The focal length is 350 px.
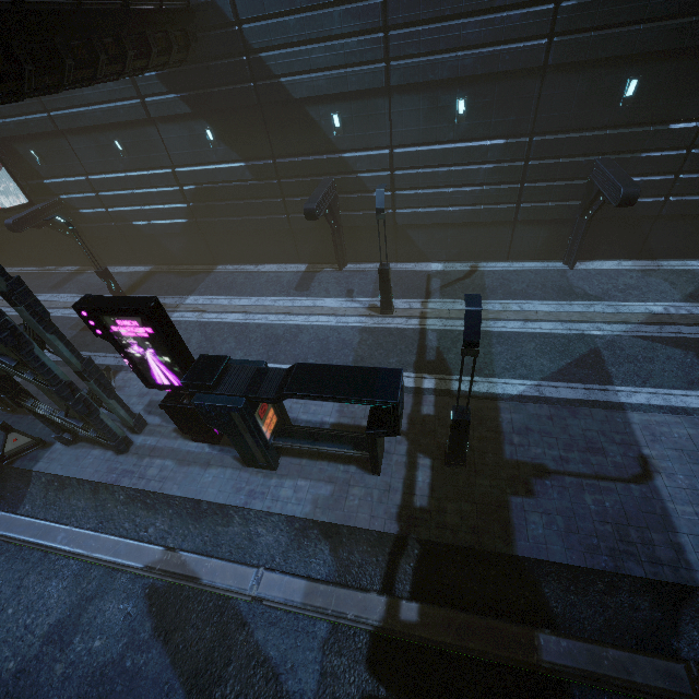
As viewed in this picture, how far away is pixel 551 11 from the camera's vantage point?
12.2m

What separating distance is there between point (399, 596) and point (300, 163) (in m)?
18.2

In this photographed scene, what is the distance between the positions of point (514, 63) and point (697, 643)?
18.5 meters

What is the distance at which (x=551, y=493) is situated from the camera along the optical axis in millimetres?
9914

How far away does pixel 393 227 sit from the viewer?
1902 cm

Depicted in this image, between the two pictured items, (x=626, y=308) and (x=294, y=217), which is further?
(x=294, y=217)

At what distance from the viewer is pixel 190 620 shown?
973 centimetres

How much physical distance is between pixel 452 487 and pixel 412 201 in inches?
538

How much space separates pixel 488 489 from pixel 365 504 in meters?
3.63

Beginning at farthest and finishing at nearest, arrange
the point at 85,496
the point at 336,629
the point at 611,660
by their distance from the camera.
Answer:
the point at 85,496 > the point at 336,629 > the point at 611,660

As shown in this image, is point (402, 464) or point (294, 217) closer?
point (402, 464)

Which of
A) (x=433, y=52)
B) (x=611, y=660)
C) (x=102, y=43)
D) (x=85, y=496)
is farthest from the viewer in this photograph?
(x=433, y=52)

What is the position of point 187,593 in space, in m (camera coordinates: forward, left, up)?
(10.23, 4.75, -7.15)

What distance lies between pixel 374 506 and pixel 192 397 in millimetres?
6378

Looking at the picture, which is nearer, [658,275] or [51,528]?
[51,528]

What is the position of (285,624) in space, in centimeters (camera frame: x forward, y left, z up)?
(939, 172, -738)

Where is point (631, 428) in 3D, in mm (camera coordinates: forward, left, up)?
(11008, -8892, -2494)

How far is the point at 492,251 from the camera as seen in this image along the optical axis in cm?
1880

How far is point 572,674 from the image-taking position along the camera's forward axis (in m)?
7.86

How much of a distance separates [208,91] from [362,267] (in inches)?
436

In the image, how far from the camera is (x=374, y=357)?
14.8m

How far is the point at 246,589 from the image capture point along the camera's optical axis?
947 cm

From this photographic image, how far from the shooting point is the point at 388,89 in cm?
1498
